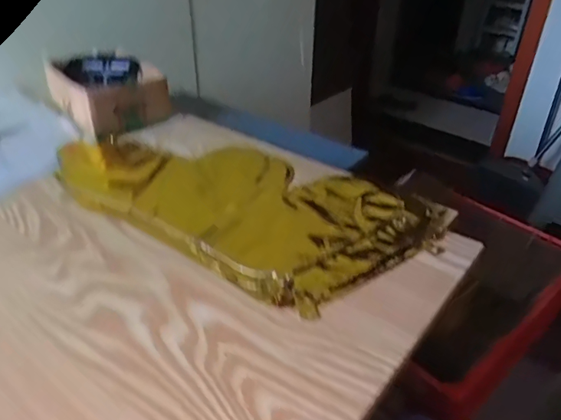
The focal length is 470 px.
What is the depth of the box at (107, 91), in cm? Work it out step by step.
Edges: (49, 93), (169, 93)
True size: about 18.5 cm
Apparent size = 169 - 49 = 120 px
Depth = focal length * true size / apparent size = 470 * 18.5 / 120 = 72.5 cm
